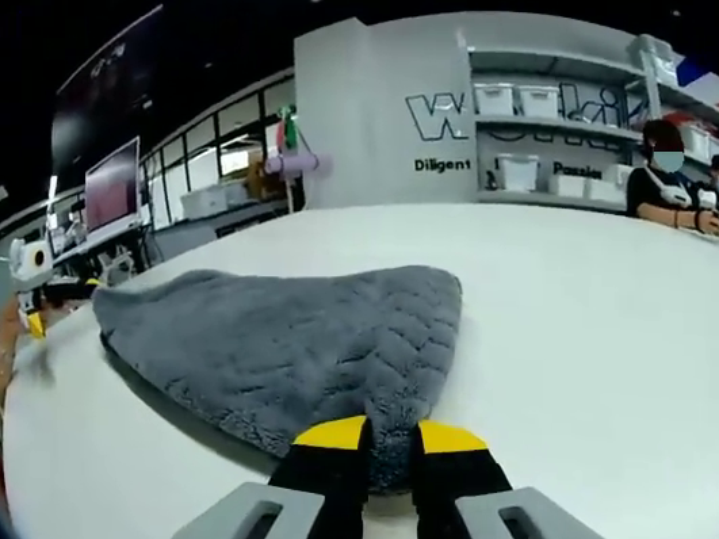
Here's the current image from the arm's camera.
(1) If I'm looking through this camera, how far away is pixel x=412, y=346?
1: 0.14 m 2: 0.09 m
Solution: 1
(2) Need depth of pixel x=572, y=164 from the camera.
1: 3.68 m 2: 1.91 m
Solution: 2
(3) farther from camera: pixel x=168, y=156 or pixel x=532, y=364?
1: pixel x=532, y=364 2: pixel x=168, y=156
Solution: 2
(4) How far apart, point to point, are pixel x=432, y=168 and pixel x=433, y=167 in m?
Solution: 0.02 m
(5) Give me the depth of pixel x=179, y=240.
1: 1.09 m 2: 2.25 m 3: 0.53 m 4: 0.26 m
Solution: 2
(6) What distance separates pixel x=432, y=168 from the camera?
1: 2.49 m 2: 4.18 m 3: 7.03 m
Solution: 1
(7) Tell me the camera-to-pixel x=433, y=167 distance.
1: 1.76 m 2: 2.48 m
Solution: 2
